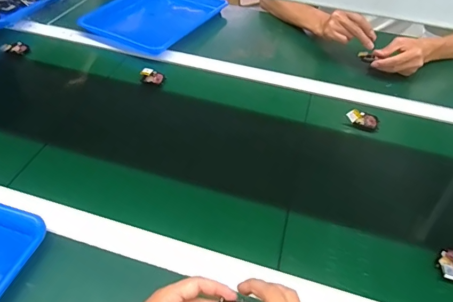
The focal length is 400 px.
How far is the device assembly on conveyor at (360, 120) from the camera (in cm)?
75.0
